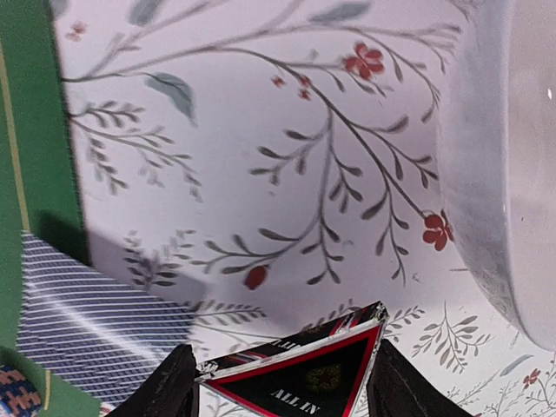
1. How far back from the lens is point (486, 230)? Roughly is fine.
5 cm
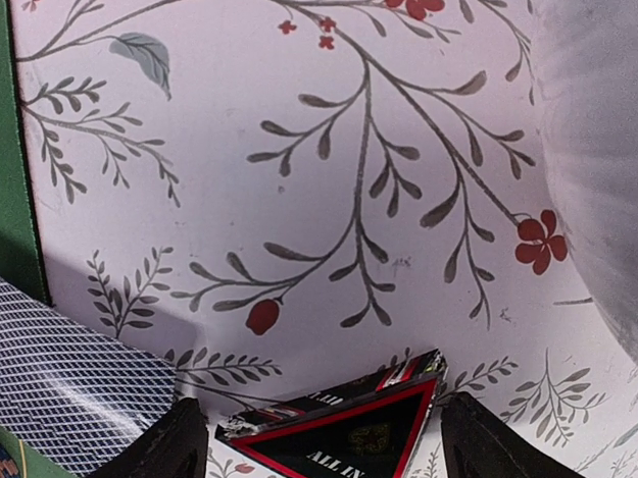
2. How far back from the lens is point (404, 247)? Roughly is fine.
9 cm
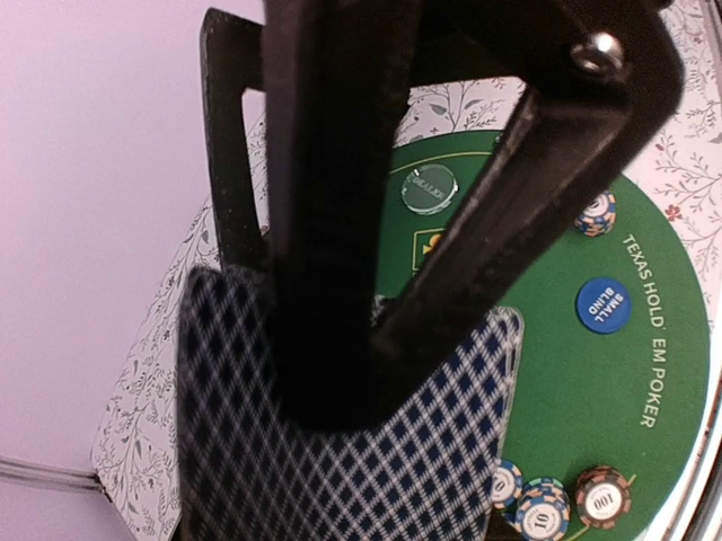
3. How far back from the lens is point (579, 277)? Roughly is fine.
29 cm
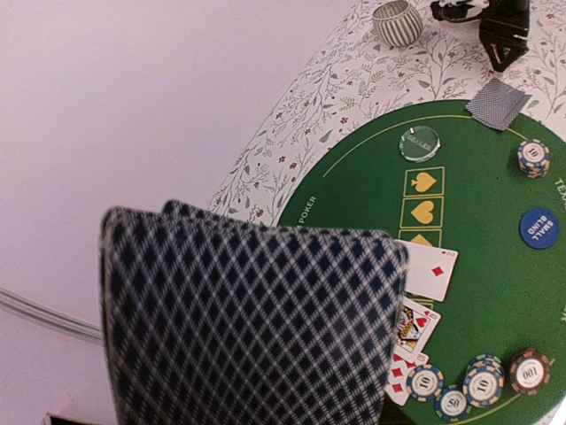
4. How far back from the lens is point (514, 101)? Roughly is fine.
32 cm
